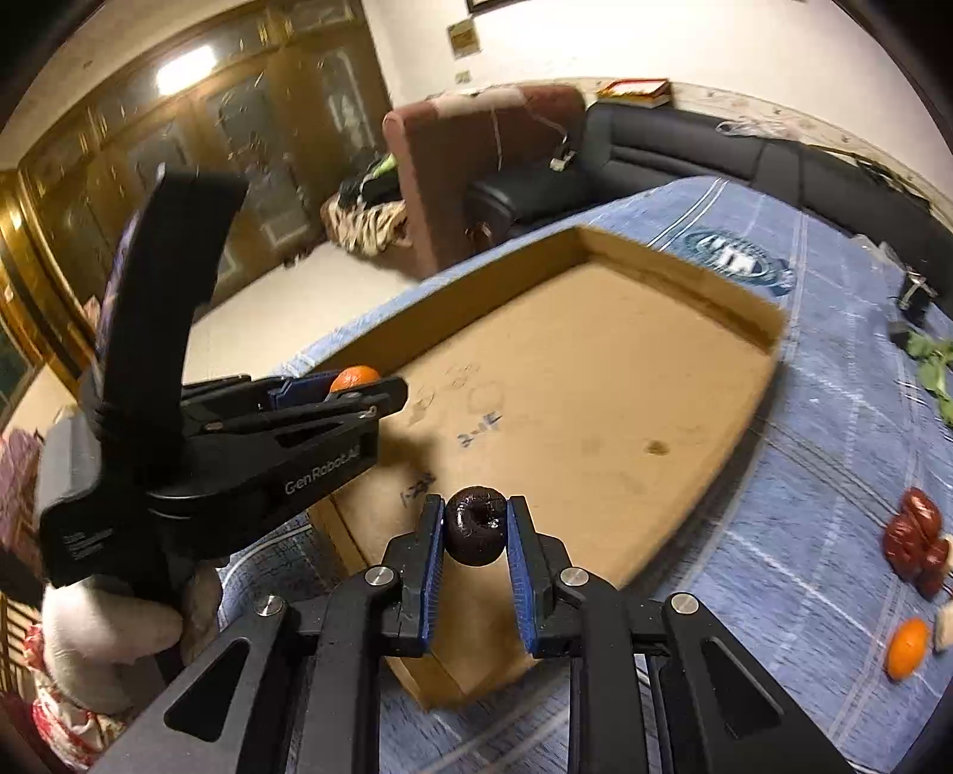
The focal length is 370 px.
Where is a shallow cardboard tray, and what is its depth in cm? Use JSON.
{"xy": [590, 374], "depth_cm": 22.1}
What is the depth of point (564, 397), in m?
0.212
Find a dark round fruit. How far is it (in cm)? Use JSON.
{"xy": [475, 514], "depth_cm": 11.4}
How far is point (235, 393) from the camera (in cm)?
14.8
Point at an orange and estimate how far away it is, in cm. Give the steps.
Position in the image: (358, 374)
Edge pixels: (331, 384), (374, 369)
Apparent size = sqrt((374 - 331)^2 + (384 - 369)^2) = 46 px
True size: about 2.4 cm
Depth = focal length * true size / apparent size = 370 * 2.4 / 46 = 19.3 cm
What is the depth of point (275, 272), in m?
2.645
